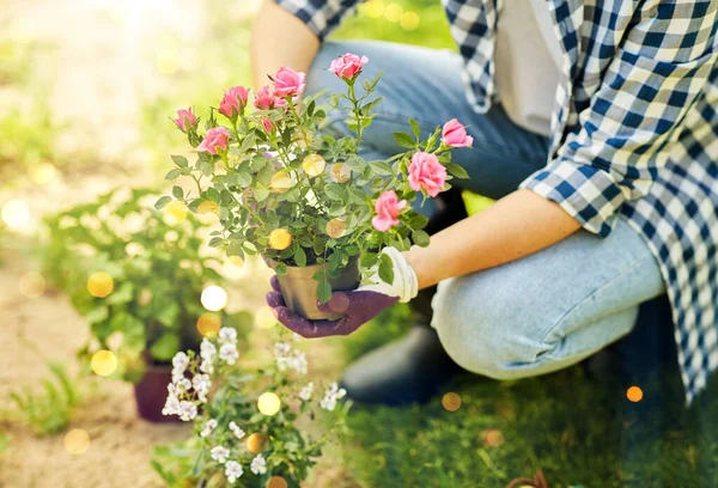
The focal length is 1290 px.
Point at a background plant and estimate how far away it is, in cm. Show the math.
Location: (133, 275)
Opposite edges: (78, 206), (188, 345)
Size in the image = √((188 - 78)² + (345 - 206)²) = 177 px
True size ≈ 27.1 cm
Distance = focal length · true size / size in the image = 1290 · 27.1 / 177 = 197.5 cm
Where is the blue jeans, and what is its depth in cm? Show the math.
Location: (530, 286)
Opposite edges: (372, 42), (590, 353)
Size in the image = √((590 - 372)² + (353 - 42)²) = 380 px
True size ≈ 52.3 cm
Distance = focal length · true size / size in the image = 1290 · 52.3 / 380 = 177.5 cm
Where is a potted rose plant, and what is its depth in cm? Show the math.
Location: (312, 183)
Opposite edges: (174, 157), (466, 176)
Size in the image = √((466 - 174)² + (176 - 157)²) = 293 px
True size ≈ 33.2 cm
Distance = focal length · true size / size in the image = 1290 · 33.2 / 293 = 146.2 cm
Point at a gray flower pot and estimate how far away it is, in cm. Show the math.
Location: (308, 287)
Opposite edges: (283, 294), (358, 276)
Size in the image = √((358 - 283)² + (294 - 276)²) = 77 px
True size ≈ 9.4 cm
Distance = focal length · true size / size in the image = 1290 · 9.4 / 77 = 157.5 cm
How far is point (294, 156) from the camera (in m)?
1.511
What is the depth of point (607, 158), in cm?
164.0
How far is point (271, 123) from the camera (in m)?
1.432
